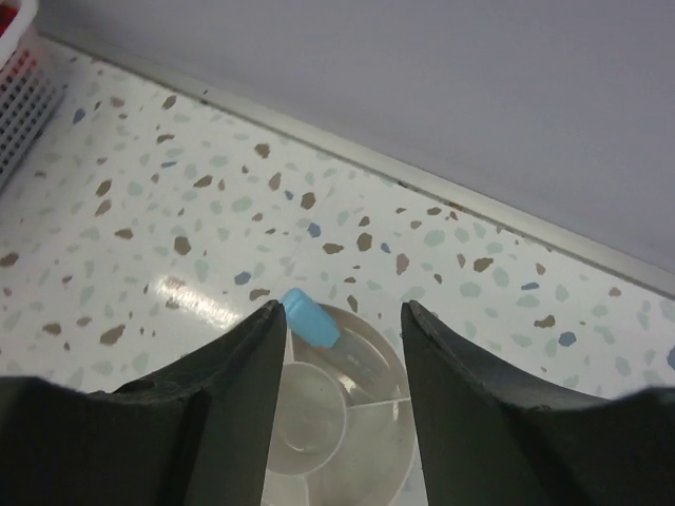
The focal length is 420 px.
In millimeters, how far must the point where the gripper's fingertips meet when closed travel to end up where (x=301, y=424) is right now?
129

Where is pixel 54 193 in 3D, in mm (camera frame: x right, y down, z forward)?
(-304, -69, 428)

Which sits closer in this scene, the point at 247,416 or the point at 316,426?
the point at 247,416

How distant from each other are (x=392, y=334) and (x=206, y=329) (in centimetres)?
16.8

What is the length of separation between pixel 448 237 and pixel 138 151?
0.336m

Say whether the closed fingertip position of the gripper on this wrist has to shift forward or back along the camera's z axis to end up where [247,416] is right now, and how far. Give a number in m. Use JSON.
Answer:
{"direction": "back", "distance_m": 0.052}

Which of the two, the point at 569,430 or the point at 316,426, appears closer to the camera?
the point at 569,430

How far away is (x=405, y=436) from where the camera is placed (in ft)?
0.857

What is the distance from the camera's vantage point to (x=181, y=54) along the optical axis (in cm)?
45.2

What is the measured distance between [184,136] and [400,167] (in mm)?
233

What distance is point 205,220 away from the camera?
1.345 ft

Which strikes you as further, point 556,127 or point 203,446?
point 556,127

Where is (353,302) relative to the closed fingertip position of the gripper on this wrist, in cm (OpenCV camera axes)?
(0.9, 2.1, 22.8)

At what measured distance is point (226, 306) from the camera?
0.381m

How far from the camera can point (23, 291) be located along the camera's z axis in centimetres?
39.4

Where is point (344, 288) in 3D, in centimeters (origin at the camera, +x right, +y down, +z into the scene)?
(-0.1, 2.7, 38.2)

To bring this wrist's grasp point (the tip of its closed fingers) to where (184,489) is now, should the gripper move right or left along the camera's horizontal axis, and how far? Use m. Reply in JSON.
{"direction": "left", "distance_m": 0.025}

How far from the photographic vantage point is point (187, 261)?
0.397 metres

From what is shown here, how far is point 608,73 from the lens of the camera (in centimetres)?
25.1

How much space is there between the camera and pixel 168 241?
1.326 ft

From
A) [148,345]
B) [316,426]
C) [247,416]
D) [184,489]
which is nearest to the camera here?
[184,489]

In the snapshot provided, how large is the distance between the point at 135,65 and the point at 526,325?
1.698ft

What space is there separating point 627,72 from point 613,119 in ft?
0.128

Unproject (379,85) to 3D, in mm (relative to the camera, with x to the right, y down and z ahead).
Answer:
(28, -148, 352)

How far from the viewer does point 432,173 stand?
1.395 ft

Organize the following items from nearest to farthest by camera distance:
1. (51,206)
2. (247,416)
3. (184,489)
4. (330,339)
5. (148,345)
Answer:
(184,489), (247,416), (330,339), (148,345), (51,206)

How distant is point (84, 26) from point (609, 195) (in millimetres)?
602
